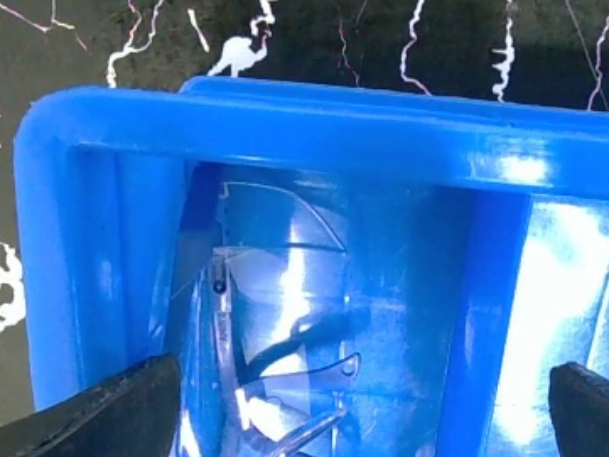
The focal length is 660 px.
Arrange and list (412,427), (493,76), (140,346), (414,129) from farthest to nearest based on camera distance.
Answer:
(412,427) > (493,76) > (140,346) > (414,129)

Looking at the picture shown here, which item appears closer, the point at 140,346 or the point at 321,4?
the point at 140,346

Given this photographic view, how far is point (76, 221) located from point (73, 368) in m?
0.028

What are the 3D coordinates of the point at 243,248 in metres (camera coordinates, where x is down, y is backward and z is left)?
(0.006, -0.199, 0.018)

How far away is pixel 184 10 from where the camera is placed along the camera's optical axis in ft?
0.615

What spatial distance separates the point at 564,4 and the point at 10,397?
8.40 inches

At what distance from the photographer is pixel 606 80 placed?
180 millimetres

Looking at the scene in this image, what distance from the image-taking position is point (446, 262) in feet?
0.645

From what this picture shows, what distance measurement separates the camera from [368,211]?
0.635 feet

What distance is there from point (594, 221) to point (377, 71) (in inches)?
3.04

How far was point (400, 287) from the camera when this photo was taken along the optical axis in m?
0.200

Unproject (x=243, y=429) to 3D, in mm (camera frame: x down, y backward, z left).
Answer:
(62, -201, 19)

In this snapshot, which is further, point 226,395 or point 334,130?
point 226,395

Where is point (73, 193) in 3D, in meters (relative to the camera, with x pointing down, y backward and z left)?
(-0.006, -0.115, 0.039)

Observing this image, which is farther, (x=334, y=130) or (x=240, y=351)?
(x=240, y=351)

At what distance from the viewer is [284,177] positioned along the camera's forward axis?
7.58 inches

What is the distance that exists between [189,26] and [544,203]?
0.366 ft

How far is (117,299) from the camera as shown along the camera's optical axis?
132 millimetres

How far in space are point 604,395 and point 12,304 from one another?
182 mm

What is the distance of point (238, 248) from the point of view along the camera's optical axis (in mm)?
199

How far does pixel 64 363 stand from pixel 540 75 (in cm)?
14.1

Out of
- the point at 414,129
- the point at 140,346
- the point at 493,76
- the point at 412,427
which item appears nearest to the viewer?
the point at 414,129

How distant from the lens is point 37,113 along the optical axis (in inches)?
4.36
